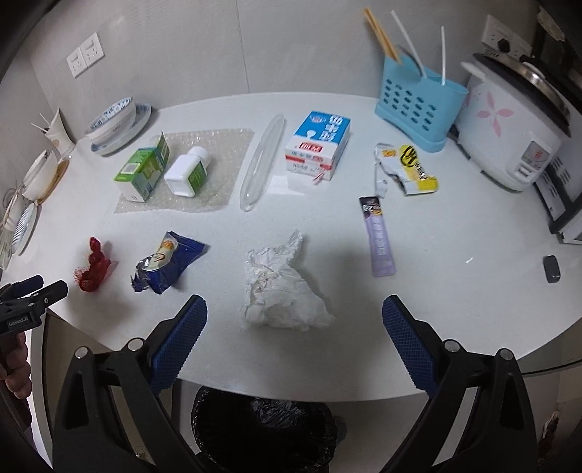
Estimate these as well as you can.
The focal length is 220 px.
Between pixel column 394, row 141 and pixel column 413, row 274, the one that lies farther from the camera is pixel column 394, row 141.
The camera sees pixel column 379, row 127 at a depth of thirty-seven centimetres.
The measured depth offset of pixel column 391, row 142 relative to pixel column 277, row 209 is seven centimetres.
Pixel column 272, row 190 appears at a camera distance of twenty-nine centimetres.
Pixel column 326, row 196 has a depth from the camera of twenty-nine centimetres.
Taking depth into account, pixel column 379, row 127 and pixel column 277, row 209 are twenty-seven centimetres apart.
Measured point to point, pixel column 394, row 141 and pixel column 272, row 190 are twenty-four centimetres apart.
